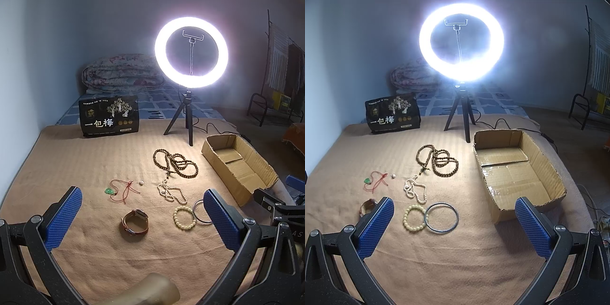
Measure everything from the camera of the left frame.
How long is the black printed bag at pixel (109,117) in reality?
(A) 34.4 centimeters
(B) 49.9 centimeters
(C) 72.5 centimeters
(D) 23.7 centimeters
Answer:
(D) 23.7 centimeters
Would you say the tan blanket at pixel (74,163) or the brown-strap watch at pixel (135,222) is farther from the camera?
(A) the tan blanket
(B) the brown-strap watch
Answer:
(A) the tan blanket
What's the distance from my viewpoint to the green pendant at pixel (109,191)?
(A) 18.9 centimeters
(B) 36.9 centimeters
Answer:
(B) 36.9 centimeters
